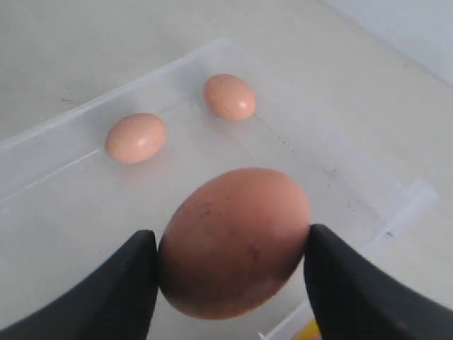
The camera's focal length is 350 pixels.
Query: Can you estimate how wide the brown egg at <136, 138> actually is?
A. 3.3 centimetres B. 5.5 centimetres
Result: B. 5.5 centimetres
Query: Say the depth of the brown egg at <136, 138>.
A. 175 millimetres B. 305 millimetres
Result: B. 305 millimetres
